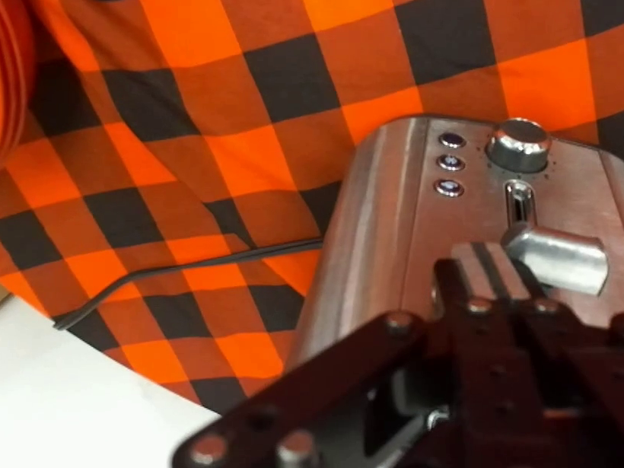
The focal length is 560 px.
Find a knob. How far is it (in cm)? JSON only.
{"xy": [518, 147], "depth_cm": 23.4}
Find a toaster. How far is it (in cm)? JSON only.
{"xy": [381, 227], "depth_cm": 20.5}
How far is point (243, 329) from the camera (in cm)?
38.9
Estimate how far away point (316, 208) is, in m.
0.323
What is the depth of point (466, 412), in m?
0.089
